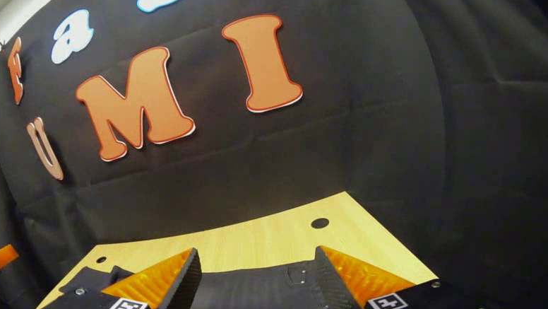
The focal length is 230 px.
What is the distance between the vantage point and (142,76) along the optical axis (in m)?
0.51

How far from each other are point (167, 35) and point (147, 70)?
0.425 feet

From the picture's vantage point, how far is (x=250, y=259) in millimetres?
526

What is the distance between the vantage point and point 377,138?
0.69 m

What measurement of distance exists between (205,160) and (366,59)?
2.031 ft

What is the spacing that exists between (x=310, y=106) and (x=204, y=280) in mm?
616

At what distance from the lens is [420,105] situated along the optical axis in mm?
635

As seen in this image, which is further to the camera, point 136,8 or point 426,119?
point 426,119

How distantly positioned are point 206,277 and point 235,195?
307 mm

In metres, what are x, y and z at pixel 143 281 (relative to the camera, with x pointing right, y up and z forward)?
(-0.069, -0.080, 0.090)

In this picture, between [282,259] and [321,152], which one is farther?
[321,152]

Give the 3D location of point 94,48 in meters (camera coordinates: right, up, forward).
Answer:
(-0.557, 0.386, 0.466)

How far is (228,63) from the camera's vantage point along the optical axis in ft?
1.87

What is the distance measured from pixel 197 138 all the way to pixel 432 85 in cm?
79.6

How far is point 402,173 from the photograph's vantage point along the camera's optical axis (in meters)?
0.71

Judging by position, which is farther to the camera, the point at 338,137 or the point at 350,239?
the point at 338,137

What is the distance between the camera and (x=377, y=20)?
565 millimetres

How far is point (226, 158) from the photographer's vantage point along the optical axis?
647mm

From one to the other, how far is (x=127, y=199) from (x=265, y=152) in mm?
511

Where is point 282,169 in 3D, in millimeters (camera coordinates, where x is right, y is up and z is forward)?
(28, -52, 696)

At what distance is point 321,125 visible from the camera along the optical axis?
0.68 m
